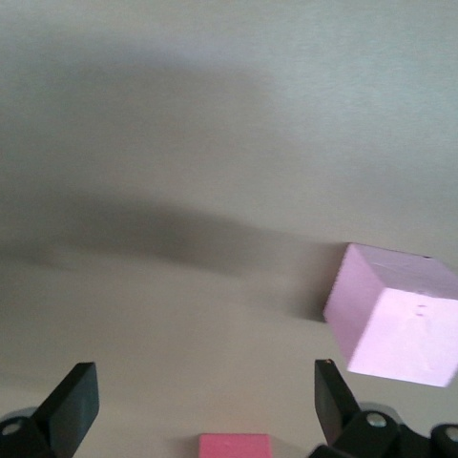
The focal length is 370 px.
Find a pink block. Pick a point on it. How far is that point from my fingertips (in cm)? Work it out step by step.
Where the fingertips would meet: pixel (206, 365), depth ≈ 16.4 cm
Pink block: pixel (405, 320), depth ≈ 20.5 cm
Forward = object depth − fingertip depth = 20.5 − 16.4 = 4.1 cm
Right of the fingertips ≈ 10.9 cm
Down from the fingertips ≈ -1.0 cm
Distance = √(forward² + right² + down²) = √(4.1² + 10.9² + (-1.0)²) = 11.7 cm
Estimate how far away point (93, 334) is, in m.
0.28
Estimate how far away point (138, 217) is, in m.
0.24
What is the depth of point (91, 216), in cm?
24.3
